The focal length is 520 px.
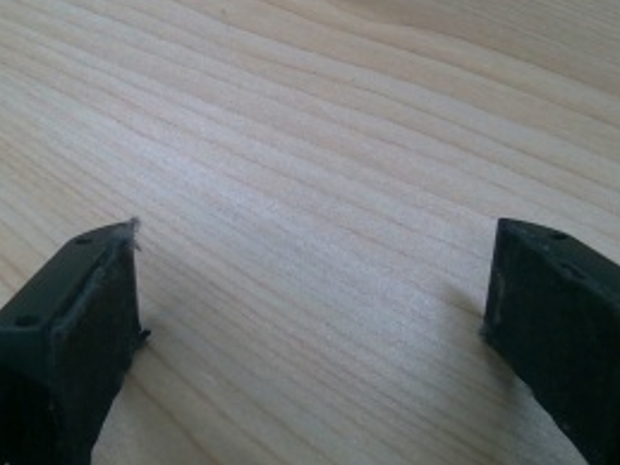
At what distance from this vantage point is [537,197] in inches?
4.98

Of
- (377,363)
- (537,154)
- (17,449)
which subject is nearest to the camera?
(17,449)

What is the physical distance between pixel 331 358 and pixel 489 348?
0.032 meters

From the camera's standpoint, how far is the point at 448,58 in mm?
146

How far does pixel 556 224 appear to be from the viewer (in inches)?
4.89

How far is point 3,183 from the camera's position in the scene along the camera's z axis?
0.118m

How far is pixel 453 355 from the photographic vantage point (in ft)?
0.352

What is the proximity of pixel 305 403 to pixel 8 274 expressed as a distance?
6.8 cm

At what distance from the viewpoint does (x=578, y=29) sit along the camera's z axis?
0.509 feet

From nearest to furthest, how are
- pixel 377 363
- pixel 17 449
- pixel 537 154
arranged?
pixel 17 449 → pixel 377 363 → pixel 537 154

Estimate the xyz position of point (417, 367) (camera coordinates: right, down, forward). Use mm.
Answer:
(21, 27, 106)

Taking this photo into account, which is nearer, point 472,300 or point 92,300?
point 92,300

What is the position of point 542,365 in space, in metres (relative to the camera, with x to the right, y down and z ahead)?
(0.034, 0.020, 0.081)

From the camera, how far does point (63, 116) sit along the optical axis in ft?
0.420

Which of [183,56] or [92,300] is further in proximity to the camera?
[183,56]

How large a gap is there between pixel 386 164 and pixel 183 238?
0.170 feet

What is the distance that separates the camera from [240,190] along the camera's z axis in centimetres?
12.1

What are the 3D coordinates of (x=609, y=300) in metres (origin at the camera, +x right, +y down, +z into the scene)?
(0.037, 0.008, 0.068)

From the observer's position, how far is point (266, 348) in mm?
105

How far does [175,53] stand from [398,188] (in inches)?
2.82

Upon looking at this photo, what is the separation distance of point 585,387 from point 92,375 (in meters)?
0.066

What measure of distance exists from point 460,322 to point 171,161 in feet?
0.246
